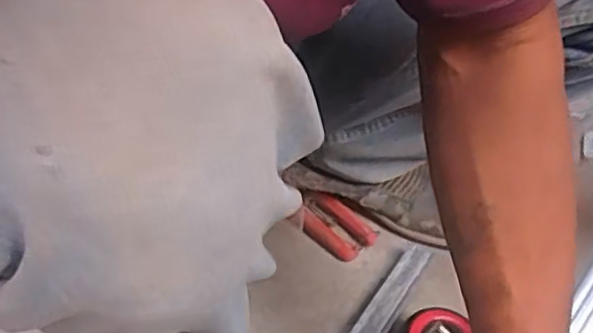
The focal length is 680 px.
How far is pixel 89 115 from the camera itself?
17.7cm

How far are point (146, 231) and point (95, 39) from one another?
5.3 centimetres

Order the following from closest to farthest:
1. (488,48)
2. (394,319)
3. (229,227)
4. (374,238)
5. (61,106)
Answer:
(61,106) < (229,227) < (488,48) < (394,319) < (374,238)

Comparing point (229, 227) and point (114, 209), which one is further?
point (229, 227)

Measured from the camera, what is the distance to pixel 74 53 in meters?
0.177

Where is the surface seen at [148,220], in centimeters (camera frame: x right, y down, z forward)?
(-4.1, 1.5, 18.6)

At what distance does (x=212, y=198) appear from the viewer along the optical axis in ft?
0.640

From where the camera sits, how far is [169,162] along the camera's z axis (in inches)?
7.30

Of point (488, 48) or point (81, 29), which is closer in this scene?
point (81, 29)

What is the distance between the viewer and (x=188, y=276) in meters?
0.205

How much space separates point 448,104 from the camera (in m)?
0.376

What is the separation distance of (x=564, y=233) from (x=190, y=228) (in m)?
0.251

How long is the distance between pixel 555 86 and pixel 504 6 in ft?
0.185

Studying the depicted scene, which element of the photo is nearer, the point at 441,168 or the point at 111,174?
the point at 111,174

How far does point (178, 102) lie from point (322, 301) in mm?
460

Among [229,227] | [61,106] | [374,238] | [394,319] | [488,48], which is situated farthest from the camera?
[374,238]

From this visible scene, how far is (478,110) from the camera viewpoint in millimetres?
365

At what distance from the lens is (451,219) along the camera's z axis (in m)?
0.384

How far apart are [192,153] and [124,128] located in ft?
0.065

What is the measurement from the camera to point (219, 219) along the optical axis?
19.9 cm

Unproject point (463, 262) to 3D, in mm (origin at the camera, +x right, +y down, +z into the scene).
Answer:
(93, 54, 380)

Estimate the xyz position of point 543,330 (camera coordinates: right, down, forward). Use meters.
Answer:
(0.130, 0.087, 0.358)

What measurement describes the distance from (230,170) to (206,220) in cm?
1.6
